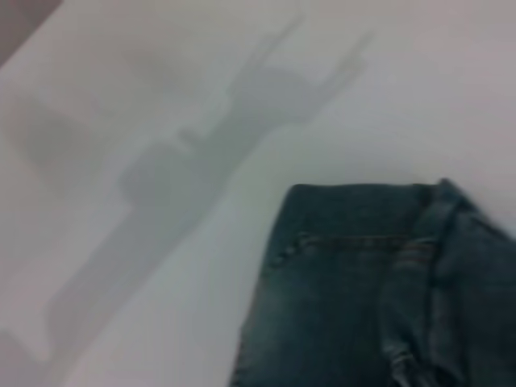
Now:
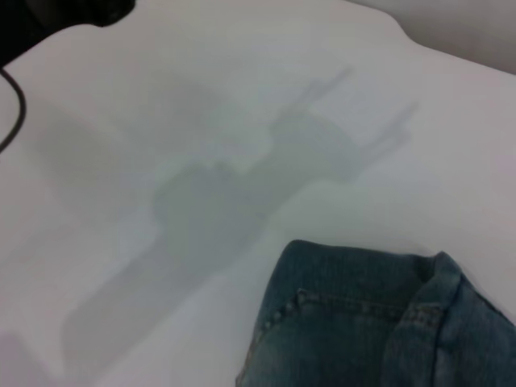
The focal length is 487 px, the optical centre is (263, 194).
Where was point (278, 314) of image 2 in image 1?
[280, 259]
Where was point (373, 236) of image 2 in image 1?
[379, 171]
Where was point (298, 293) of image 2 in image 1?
[299, 237]
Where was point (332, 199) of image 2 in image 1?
[334, 140]
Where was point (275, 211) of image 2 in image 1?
[277, 161]
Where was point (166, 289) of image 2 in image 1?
[174, 251]
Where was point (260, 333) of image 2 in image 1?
[262, 279]
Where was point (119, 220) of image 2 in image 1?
[127, 190]
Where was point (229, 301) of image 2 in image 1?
[235, 255]
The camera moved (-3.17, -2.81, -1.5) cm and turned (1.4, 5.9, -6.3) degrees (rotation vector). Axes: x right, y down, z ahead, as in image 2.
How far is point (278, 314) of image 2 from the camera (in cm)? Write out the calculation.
Same point in image 1: (280, 259)
Lens distortion: small
Corrected for the turn = (280, 259) rotated by (-1.4, -5.9, 6.3) degrees = (222, 270)
Shift in x = 222 - 278 = -56 px
Pixels from centre = 222 - 263 = -41 px
Depth = (focal length · move right - pixels from centre · move ahead) / shift = (487 · (-3.17) - (-41) · (-1.5)) / (-56) = (-1543.79 - 61.5) / (-56) = -1605.29 / (-56) = 28.7 cm
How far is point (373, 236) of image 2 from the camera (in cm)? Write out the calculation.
Same point in image 1: (379, 171)
Lens distortion: small
Corrected for the turn = (379, 171) rotated by (-1.4, -5.9, 6.3) degrees = (328, 193)
Shift in x = 328 - 373 = -45 px
Pixels from centre = 328 - 263 = 65 px
Depth = (focal length · move right - pixels from centre · move ahead) / shift = (487 · (-3.17) - 65 · (-1.5)) / (-45) = (-1543.79 - (-97.5)) / (-45) = -1446.29 / (-45) = 32.1 cm
